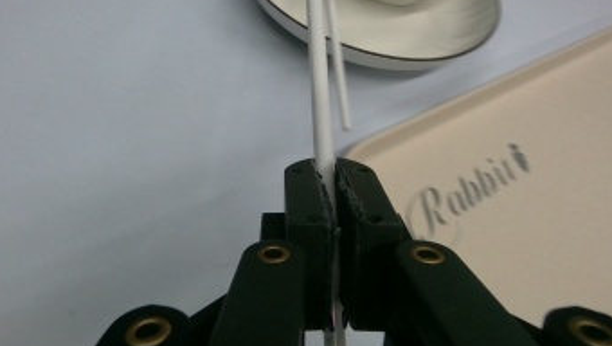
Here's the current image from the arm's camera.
measured depth of the white stick @ (319, 87) (centimeters): 13
the white stick @ (319, 87) → the spot at (6, 0) length (centimeters): 22
distance camera to the spot at (184, 188) (centimeters): 19
deeper of the spot at (519, 40) and the spot at (350, 146): spot at (519, 40)
the spot at (6, 0) depth from viewpoint (centimeters): 23
the spot at (512, 247) range from camera (centimeters): 21
the spot at (204, 244) observed depth (centimeters): 18
